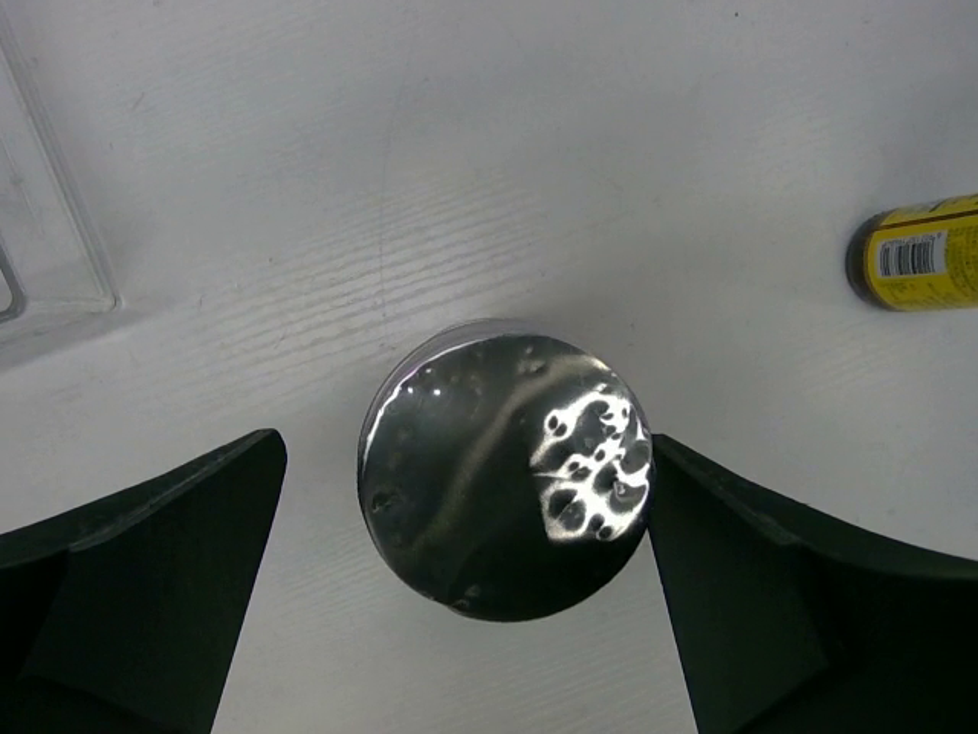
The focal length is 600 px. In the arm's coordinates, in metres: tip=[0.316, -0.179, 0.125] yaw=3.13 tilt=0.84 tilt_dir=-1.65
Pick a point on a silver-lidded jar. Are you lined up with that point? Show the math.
Silver-lidded jar: pixel (508, 473)
Spot straight below the gripper: (460, 444)
Gap right in the picture ≈ 0.007 m
Gap up in the picture ≈ 0.001 m
Picture right, in the arm's axes = (cos(yaw), sin(yaw)) = (cos(3.13), sin(3.13)) = (-1.000, 0.012)
Picture up, in the arm's axes = (-sin(yaw), cos(yaw)) = (-0.012, -1.000)
Move = gap right × picture right + gap up × picture up = 0.007 × (-1.000, 0.012) + 0.001 × (-0.012, -1.000) = (-0.007, -0.001) m
Target = tip + move = (0.316, -0.179) + (-0.007, -0.001) = (0.309, -0.180) m
Distance to move = √((-0.007)² + (-0.001)²) = 0.007 m
Lined up (within 0.02 m)? 0.007 < 0.02, so yes
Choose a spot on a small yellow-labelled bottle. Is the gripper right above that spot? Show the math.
Small yellow-labelled bottle: pixel (911, 259)
Spot straight below the gripper: (460, 444)
Gap right in the picture ≈ 0.169 m
Gap up in the picture ≈ 0.058 m
Picture right, in the arm's axes = (cos(yaw), sin(yaw)) = (cos(3.13), sin(3.13)) = (-1.000, 0.012)
Picture up, in the arm's axes = (-sin(yaw), cos(yaw)) = (-0.012, -1.000)
Move = gap right × picture right + gap up × picture up = 0.169 × (-1.000, 0.012) + 0.058 × (-0.012, -1.000) = (-0.170, -0.056) m
Target = tip + move = (0.316, -0.179) + (-0.170, -0.056) = (0.146, -0.235) m
Distance to move = √((-0.170)² + (-0.056)²) = 0.179 m
Lined up (within 0.02 m)? 0.179 ≥ 0.02, so no
